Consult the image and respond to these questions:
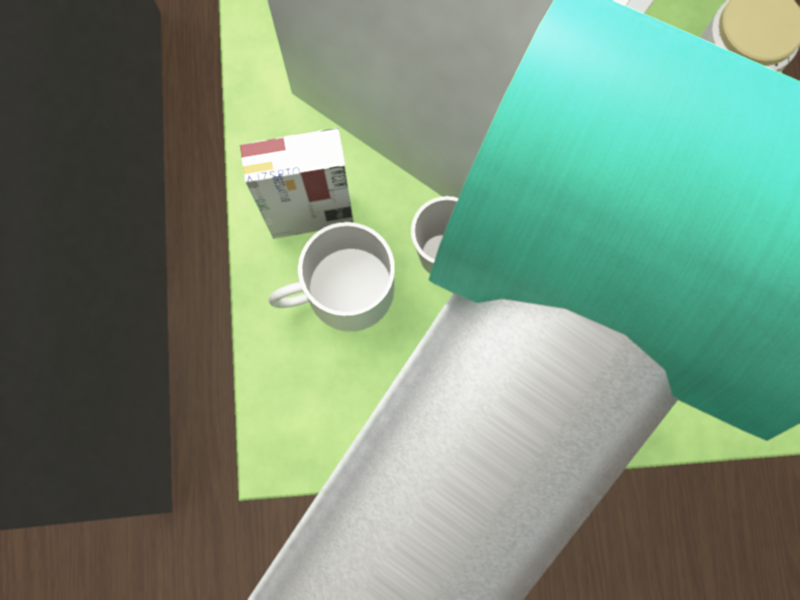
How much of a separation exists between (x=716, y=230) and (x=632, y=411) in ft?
0.209

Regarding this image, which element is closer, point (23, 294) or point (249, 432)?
point (249, 432)

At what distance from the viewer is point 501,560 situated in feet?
0.921

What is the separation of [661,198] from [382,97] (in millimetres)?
586

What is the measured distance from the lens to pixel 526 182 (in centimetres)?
24.2

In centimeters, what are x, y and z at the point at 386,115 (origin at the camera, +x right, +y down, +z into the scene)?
(-1.3, -17.6, 82.5)

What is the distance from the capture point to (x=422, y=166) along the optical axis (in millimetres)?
884

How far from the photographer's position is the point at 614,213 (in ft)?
0.783

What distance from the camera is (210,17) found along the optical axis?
1.715m

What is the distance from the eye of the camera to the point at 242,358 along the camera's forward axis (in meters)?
0.888

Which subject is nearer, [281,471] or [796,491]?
[281,471]

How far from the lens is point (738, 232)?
234 millimetres

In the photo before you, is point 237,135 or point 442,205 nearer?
point 442,205

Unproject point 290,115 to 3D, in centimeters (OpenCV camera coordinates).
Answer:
(-12.0, -20.2, 94.6)

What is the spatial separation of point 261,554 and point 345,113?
89.4cm

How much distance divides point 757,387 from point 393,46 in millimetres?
504

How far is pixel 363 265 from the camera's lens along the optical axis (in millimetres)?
906
